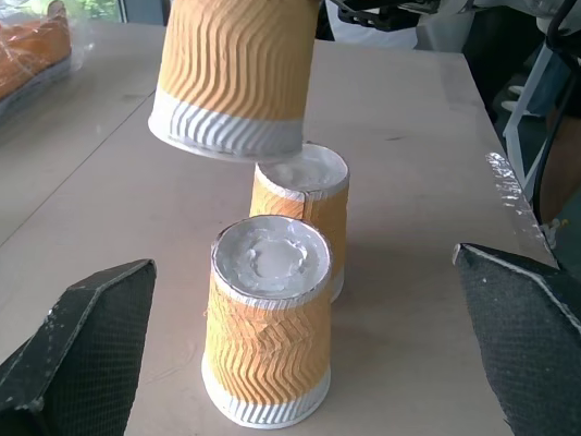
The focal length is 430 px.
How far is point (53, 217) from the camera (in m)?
0.33
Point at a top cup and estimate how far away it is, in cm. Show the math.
Position in the image: (231, 93)
Opposite edges: (163, 59), (308, 77)
Apparent size = sqrt((308 - 163)**2 + (77 - 59)**2) = 146 px
Real size ~ 6.2 cm
Distance = focal length * real size / apparent size = 430 * 6.2 / 146 = 18.3 cm
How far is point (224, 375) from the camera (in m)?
0.20
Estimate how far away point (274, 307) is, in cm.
16.7
